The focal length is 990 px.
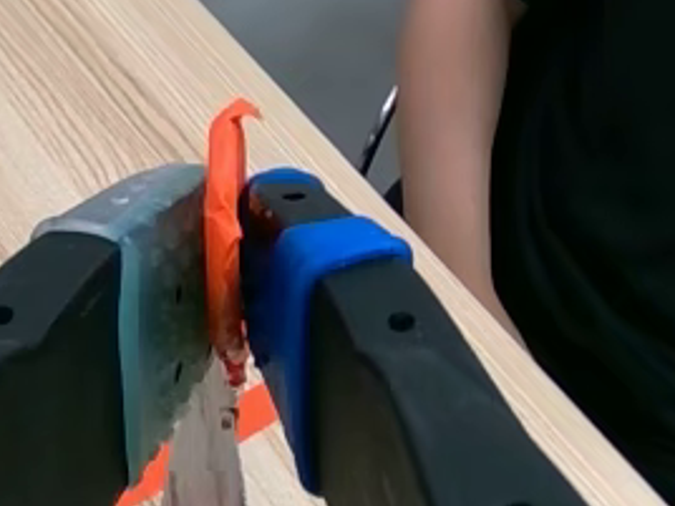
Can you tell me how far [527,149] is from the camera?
2.346 feet

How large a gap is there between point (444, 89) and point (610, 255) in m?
0.169

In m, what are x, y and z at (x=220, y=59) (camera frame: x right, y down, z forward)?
(-0.073, -0.120, 0.605)

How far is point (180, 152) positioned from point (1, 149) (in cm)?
9.6

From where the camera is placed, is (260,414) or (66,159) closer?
(260,414)

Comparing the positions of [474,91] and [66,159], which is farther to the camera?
[474,91]

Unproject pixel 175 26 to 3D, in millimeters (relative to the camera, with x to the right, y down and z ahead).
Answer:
(-102, -143, 611)

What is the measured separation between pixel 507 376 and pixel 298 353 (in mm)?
431

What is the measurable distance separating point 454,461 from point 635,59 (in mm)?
610

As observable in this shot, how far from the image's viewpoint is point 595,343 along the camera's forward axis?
68.0cm

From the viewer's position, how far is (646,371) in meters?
0.669

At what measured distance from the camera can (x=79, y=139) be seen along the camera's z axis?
0.536m

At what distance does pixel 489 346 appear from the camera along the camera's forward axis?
53.1 cm

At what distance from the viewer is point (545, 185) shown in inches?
27.62

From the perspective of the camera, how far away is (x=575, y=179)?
683mm

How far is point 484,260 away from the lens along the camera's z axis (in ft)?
2.366

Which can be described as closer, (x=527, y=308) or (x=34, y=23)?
(x=34, y=23)

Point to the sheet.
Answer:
(180, 466)
